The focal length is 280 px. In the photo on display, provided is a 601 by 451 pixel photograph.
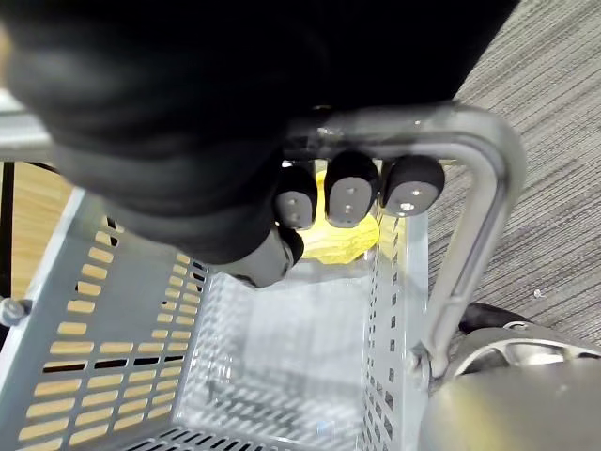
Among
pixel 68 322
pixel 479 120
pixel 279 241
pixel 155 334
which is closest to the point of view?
pixel 479 120

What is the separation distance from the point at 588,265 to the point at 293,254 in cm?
64.9

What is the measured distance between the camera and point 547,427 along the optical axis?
5.25 inches

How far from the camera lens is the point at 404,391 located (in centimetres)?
16.6

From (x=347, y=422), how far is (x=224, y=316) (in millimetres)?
188

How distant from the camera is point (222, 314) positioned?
1.215ft

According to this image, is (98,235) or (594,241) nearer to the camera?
(98,235)

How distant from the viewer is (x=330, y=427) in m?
0.308

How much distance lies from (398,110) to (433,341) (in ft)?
0.384

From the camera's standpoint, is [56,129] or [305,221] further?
[305,221]

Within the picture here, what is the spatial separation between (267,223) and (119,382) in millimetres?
265

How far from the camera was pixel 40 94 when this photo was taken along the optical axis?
0.042 metres

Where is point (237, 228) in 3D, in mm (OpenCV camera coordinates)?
(-15, -2, 74)

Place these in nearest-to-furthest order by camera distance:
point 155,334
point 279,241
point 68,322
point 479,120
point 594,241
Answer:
point 479,120, point 279,241, point 68,322, point 155,334, point 594,241

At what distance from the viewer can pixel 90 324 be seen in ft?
0.733

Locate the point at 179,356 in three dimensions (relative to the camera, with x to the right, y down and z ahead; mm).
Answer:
(-137, 145, 343)

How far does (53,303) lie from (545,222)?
0.723 metres

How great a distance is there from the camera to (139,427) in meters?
0.273

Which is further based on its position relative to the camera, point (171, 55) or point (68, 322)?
point (68, 322)

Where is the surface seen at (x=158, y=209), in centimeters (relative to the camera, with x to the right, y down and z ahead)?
(-3.0, -0.6, 6.3)

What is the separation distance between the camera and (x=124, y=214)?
0.216ft

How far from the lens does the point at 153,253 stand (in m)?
0.278

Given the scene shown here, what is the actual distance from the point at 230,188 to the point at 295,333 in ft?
1.034
